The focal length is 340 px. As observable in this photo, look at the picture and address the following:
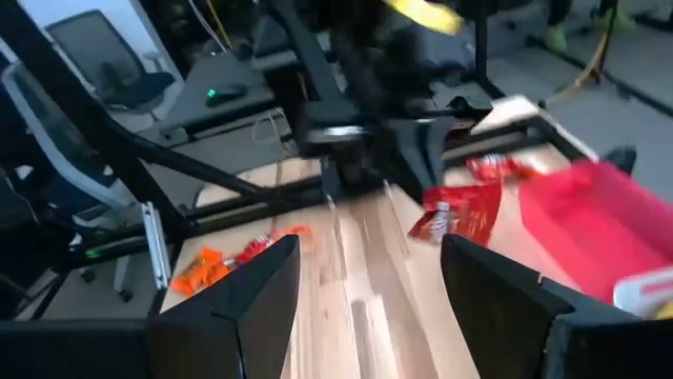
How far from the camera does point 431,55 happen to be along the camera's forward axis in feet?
0.824

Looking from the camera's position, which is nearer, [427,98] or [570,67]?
[427,98]

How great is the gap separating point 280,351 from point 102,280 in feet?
7.556

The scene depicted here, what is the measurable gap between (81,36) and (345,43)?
330.5 cm

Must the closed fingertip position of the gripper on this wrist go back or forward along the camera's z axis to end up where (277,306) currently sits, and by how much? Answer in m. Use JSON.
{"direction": "back", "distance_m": 0.030}

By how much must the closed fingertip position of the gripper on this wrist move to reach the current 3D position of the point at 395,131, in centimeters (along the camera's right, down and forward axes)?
(3.3, -6.6, 17.0)

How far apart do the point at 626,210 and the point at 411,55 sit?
1.291ft

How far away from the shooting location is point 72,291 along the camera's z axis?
6.216 feet

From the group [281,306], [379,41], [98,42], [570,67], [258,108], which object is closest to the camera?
[281,306]

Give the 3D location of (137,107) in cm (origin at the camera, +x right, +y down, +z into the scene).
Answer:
(-166.4, -65.4, 272.4)

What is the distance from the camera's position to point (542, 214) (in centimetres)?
43.6

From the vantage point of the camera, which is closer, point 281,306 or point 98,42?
point 281,306

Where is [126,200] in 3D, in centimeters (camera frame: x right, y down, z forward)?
(-103.2, 5.5, 160.8)

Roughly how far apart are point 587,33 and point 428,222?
3329mm

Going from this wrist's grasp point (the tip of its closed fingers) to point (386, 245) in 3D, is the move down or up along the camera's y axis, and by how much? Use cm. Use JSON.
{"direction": "down", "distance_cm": 7.2}

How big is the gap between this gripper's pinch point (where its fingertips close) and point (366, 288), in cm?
40.2

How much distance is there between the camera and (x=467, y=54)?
263mm

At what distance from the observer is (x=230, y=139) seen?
111.59 inches

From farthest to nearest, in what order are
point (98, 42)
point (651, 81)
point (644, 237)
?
point (98, 42)
point (651, 81)
point (644, 237)

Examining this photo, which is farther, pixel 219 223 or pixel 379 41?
pixel 219 223

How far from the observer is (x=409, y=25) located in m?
0.260

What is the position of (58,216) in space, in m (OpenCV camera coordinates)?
(-0.551, 0.053, 0.650)

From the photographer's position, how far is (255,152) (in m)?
2.574

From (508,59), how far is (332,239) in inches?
108.69

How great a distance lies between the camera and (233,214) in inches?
26.99

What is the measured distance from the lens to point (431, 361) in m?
0.394

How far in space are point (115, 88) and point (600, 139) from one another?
3.505 m
